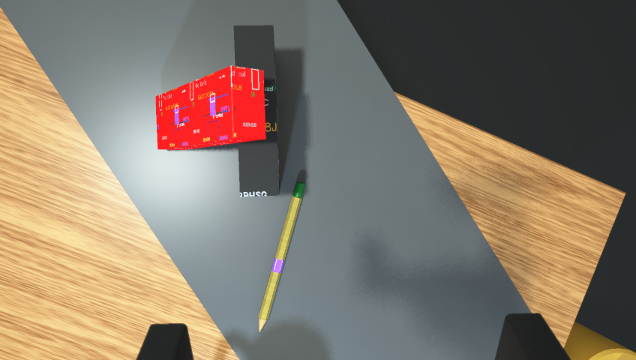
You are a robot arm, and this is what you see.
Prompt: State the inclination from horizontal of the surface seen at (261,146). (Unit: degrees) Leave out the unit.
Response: 0

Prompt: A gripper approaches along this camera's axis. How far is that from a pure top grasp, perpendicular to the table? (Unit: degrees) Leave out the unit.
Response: 5

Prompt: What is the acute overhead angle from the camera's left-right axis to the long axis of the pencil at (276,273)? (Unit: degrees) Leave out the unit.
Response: 74

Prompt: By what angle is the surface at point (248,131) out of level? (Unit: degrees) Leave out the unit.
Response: 36

